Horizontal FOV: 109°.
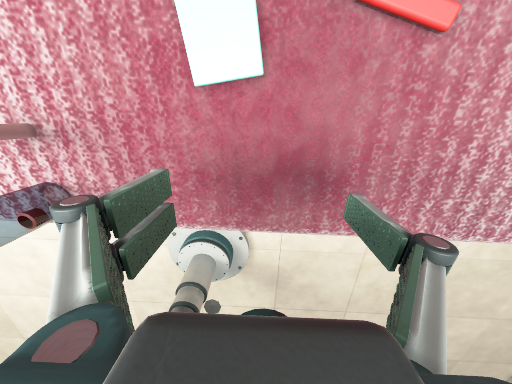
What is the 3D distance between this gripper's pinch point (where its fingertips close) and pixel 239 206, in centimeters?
17.0

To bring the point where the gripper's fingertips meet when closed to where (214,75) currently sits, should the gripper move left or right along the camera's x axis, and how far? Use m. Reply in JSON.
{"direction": "left", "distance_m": 0.060}

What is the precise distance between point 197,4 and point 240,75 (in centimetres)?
9.1

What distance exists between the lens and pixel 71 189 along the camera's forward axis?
337mm

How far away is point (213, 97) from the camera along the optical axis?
0.273 metres

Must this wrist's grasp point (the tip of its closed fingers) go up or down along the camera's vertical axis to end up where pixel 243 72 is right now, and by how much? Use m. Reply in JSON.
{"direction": "up", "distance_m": 0.174}

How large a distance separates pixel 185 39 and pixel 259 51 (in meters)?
0.098

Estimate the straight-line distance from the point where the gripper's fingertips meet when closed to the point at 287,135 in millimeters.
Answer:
159

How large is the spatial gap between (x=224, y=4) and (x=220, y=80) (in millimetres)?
82

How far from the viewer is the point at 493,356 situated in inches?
67.16

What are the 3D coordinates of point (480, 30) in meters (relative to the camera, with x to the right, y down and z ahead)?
(0.287, -0.207, 0.235)

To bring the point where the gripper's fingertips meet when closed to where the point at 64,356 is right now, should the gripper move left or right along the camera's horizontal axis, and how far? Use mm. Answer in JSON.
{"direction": "left", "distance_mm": 40}

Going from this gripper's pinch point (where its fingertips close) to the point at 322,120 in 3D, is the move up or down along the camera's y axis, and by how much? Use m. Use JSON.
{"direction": "up", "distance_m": 0.119}

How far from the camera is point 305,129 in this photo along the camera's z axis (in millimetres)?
287

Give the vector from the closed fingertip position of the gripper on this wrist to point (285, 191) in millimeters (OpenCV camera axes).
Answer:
(50, -11, 152)

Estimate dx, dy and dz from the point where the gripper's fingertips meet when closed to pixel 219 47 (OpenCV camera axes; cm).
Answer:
(-5.1, -20.1, 6.8)

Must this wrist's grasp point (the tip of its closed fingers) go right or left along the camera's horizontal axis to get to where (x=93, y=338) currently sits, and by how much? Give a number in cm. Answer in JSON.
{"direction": "left", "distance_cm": 3.7}

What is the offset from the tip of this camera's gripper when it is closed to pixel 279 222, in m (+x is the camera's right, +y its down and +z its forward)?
(0.042, 0.048, 0.176)

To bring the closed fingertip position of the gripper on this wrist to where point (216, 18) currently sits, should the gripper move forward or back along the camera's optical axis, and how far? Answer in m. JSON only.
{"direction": "forward", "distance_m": 0.056}

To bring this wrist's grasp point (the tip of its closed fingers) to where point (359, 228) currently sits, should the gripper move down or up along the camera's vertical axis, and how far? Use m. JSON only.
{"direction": "down", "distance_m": 0.020}
